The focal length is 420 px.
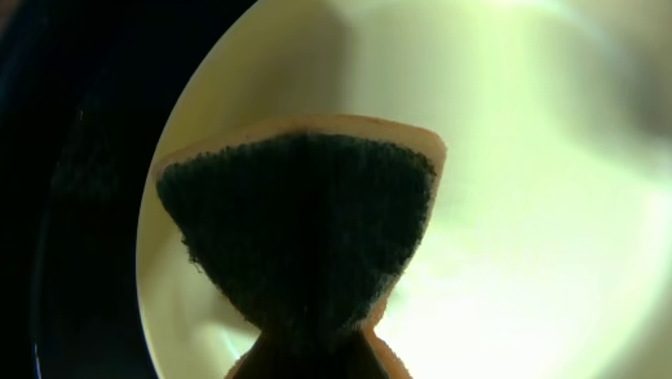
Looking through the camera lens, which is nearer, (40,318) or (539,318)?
(40,318)

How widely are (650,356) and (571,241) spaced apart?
5.6 cm

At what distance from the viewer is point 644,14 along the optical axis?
13.7 centimetres

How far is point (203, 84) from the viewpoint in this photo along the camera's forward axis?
4.78 inches

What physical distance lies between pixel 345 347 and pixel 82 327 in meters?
0.097

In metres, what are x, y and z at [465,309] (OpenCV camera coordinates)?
(0.043, 0.040, 0.143)

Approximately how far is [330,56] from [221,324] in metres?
0.090

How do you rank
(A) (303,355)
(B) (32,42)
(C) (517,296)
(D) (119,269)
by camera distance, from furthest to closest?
1. (C) (517,296)
2. (D) (119,269)
3. (B) (32,42)
4. (A) (303,355)

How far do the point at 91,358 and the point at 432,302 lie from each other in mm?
110

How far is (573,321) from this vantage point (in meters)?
0.152

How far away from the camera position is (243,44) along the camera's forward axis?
122 millimetres

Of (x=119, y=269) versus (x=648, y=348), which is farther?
(x=648, y=348)

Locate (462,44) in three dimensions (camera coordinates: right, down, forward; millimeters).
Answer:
(39, -45, 130)

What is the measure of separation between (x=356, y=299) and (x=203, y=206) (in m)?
0.032

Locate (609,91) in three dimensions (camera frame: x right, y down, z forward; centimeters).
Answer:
(8.9, -3.2, 14.0)

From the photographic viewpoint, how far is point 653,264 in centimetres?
15.4

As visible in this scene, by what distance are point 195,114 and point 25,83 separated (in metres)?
0.044

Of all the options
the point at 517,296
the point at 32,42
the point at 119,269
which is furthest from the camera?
the point at 517,296

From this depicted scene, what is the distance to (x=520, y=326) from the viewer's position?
0.148 m

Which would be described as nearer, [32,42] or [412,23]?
[32,42]

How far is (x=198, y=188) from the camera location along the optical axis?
0.074 meters

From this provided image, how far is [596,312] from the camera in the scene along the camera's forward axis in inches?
6.06

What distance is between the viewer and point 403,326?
0.459 ft
